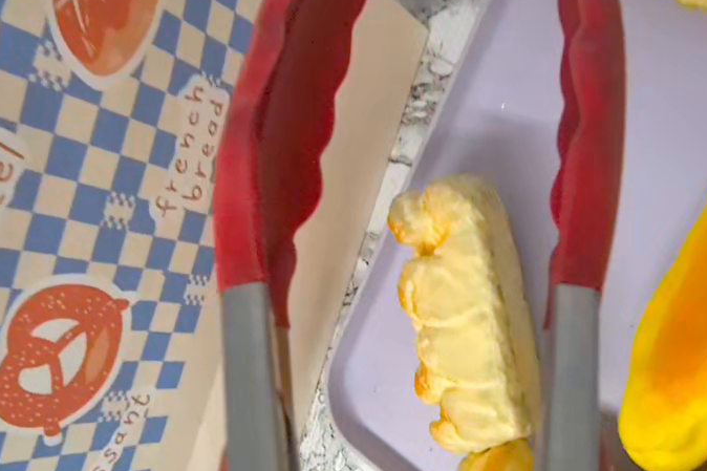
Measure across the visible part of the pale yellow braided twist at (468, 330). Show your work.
Real span: about 10.4 cm
Opposite edges: (442, 179), (490, 449)
Apparent span = sqrt((490 - 442)^2 + (449 - 179)^2) = 274 px
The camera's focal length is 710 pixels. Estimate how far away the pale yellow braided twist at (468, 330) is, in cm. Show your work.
Depth = focal length * real span / apparent span = 710 * 10.4 / 274 = 26.9 cm
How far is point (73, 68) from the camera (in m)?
0.22
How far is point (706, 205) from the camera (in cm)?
28.9
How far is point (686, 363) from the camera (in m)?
0.25
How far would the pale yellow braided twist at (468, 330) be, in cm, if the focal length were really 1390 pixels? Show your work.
Depth = focal length * real span / apparent span = 1390 * 10.4 / 274 = 52.8 cm
